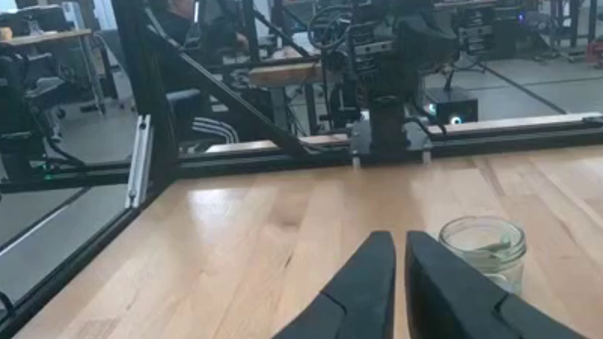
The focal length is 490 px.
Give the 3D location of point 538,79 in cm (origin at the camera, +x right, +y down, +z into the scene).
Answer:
(223.8, -85.3, 437.7)

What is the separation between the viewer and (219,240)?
574mm

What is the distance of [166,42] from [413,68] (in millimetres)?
392

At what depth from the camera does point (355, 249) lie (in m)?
0.507

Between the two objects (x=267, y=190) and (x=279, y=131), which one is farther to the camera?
(x=279, y=131)

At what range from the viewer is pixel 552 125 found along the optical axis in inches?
30.34

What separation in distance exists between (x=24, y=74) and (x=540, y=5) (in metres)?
4.938

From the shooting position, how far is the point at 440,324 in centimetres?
7.5

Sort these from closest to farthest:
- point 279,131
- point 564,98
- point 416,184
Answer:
point 416,184, point 279,131, point 564,98

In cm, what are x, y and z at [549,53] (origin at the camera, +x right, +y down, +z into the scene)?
(257.9, -120.8, 481.7)

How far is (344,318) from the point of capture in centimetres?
6.5

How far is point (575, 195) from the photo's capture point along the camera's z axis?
55.1 cm

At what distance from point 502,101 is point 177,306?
3.765m

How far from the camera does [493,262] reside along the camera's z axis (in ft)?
1.214

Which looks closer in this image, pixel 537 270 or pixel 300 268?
pixel 537 270

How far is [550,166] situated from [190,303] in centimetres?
49.9

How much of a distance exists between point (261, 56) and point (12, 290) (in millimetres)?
2042

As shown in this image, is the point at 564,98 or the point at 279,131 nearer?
the point at 279,131

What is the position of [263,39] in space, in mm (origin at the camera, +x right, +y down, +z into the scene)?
(-191, -678, 2605)

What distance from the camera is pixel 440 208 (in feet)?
1.867

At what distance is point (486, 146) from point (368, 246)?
0.699m

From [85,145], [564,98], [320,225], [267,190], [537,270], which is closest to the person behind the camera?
[537,270]

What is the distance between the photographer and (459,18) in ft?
1.908
